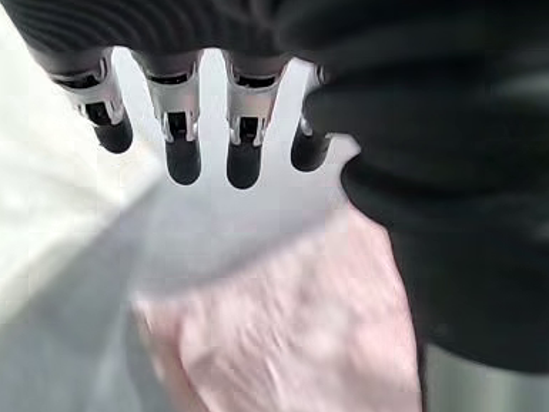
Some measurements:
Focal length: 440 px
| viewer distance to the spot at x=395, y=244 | 79 mm. |
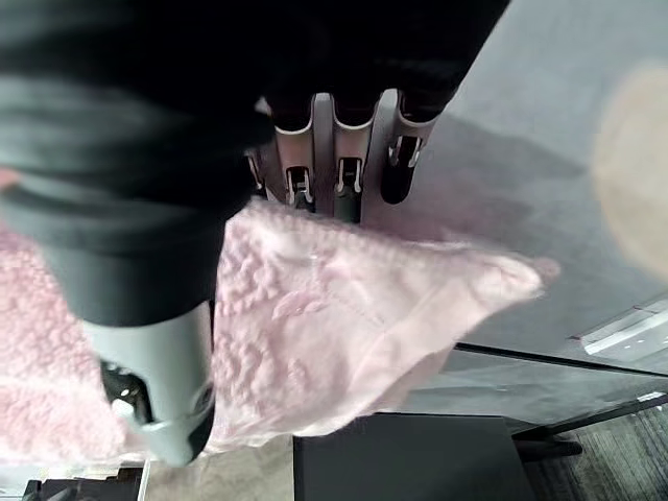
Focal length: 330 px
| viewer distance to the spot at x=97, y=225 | 54 mm. |
